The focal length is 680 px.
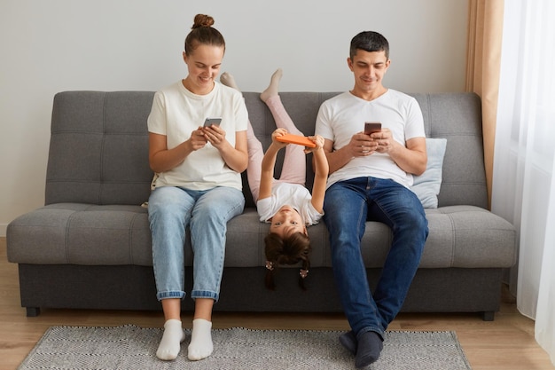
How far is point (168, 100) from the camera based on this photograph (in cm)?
290

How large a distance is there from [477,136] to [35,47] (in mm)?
2361

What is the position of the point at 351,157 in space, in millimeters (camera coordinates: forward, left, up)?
(2875, -312, 116)

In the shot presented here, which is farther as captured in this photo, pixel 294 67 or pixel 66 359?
pixel 294 67

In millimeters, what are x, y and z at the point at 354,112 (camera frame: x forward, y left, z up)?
(3018, -339, 322)

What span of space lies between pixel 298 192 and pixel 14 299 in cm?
135

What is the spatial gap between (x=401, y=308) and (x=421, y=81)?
54.9 inches

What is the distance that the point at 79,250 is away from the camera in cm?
271

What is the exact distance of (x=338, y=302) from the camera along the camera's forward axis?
277cm

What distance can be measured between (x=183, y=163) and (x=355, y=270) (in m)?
0.89

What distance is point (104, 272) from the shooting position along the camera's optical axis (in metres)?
2.78

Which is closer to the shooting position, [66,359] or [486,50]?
[66,359]

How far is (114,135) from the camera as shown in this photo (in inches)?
127

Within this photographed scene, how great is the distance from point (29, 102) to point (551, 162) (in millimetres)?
2716

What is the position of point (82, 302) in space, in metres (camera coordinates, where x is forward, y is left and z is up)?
(2.81, 0.80, -0.48)

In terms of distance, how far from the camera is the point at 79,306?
2816 millimetres

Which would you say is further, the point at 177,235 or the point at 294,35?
the point at 294,35

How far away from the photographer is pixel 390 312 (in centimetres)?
252

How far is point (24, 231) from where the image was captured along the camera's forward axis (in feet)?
8.95

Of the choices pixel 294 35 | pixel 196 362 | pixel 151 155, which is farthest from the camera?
pixel 294 35

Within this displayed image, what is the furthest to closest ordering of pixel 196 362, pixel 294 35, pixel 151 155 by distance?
pixel 294 35
pixel 151 155
pixel 196 362

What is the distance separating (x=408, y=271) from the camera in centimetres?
254

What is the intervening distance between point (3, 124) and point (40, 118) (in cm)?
22
